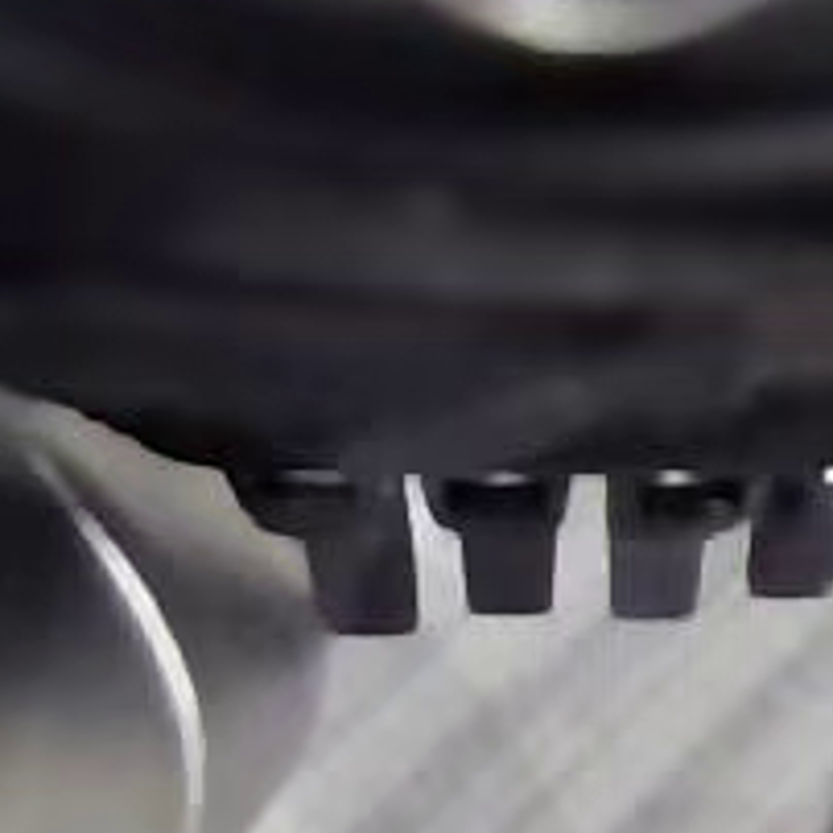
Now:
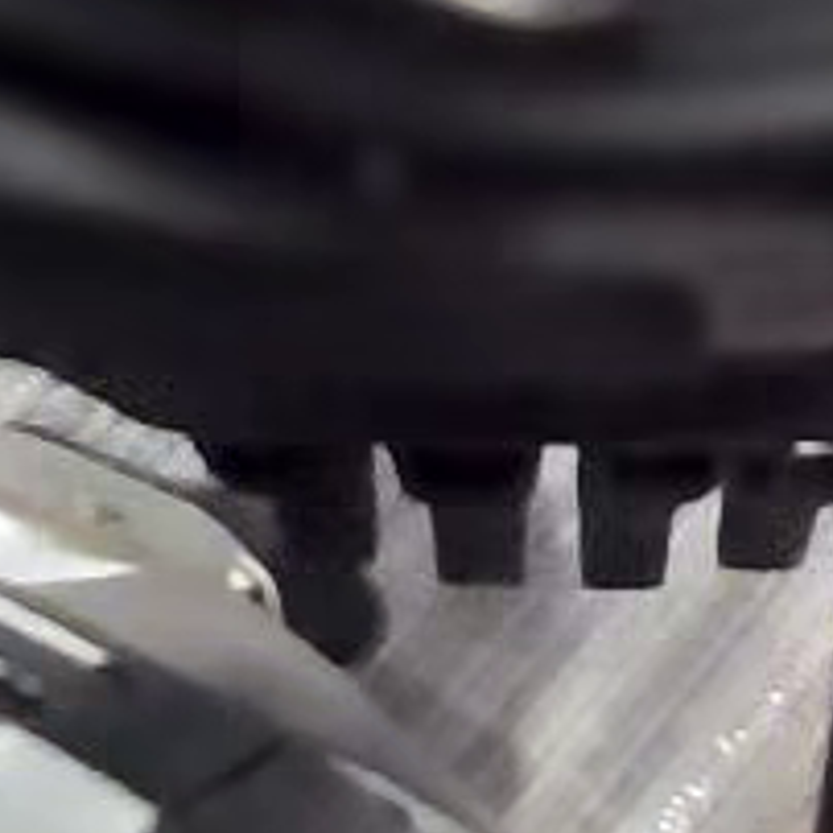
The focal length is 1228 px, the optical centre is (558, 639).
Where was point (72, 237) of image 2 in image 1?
on the gripper
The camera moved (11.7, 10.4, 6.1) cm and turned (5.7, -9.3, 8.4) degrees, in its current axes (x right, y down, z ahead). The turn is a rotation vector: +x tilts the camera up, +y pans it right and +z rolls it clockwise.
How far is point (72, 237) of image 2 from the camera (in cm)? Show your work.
Match in image 1: it moves with the camera, so can't triangulate
Estimated depth ≈ 5.5 cm
